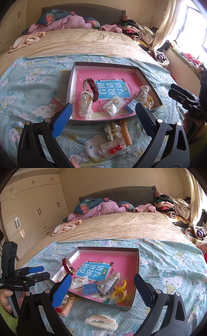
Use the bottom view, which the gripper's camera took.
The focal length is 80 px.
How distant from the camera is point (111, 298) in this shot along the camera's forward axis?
0.610 feet

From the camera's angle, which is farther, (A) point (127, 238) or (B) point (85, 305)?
(A) point (127, 238)

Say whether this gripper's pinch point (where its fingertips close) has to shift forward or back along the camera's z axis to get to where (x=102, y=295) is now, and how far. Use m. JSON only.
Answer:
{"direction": "forward", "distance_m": 0.070}

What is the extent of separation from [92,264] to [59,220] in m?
2.714

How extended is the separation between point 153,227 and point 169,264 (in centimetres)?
45.2

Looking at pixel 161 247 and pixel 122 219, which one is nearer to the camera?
pixel 161 247

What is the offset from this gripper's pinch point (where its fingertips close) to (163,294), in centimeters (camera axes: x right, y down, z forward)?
(6.1, 0.7, -7.4)

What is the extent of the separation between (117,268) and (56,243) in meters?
0.611

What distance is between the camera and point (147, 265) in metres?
0.253

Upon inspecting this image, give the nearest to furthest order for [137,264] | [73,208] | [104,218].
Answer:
[137,264] < [104,218] < [73,208]

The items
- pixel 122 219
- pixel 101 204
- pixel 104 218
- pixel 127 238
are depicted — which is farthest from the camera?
pixel 101 204

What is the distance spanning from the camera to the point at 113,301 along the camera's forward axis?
0.582 ft

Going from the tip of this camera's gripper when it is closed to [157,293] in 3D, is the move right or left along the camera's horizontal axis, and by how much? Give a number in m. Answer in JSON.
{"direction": "right", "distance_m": 0.055}

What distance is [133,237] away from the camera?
451 millimetres

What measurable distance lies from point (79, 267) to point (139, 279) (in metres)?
0.273

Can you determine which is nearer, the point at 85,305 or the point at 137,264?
the point at 85,305

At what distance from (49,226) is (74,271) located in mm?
2443

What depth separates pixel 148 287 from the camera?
0.245 ft

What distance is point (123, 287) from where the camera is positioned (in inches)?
7.54

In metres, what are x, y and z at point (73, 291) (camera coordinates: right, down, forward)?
(-0.096, 0.124, 0.222)

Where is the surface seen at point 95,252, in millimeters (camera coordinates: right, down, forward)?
(-35, -3, 377)

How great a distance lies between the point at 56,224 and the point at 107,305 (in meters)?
2.783

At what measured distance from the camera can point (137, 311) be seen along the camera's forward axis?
140mm

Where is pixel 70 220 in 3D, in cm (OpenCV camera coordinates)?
(-62.3, -62.2, 136.7)

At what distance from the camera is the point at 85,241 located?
0.528 metres

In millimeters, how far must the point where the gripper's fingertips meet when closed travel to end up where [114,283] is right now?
79

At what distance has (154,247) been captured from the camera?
0.319 metres
